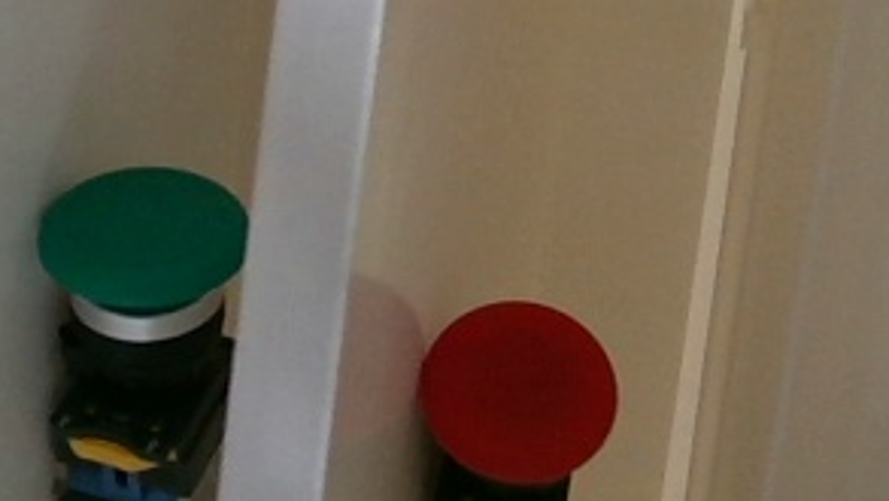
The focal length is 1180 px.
1. Scanning the photo bottom row first and moving up, which gets encountered later, the green-capped button at x=138, y=241 or the red-capped button at x=517, y=381? Return JSON.
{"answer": "the green-capped button"}
2. If the green-capped button at x=138, y=241 slid into the red-capped button at x=517, y=381, which way would the red-capped button at x=517, y=381 get knocked from the camera's view, right or left? Return JSON.
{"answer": "right"}
3. To drag the green-capped button at x=138, y=241 away from the red-capped button at x=517, y=381, should I pull it rightward in the picture? Return JSON.
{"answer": "no"}
